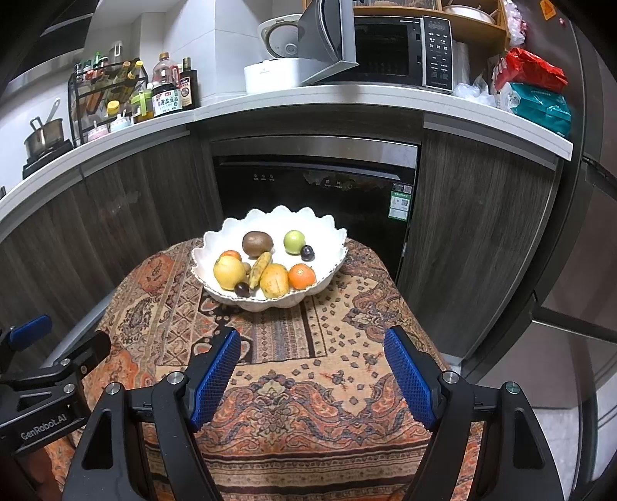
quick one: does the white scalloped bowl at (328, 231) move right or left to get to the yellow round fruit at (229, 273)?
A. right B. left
B.
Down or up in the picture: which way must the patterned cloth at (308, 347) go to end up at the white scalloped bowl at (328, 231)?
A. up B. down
A.
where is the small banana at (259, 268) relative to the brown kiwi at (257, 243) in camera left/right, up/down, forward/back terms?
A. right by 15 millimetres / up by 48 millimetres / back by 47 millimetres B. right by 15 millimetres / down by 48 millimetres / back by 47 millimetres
B.
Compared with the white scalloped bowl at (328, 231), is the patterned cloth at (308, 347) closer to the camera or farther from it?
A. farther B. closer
B.
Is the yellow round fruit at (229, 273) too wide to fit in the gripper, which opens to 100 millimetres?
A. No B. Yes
A.
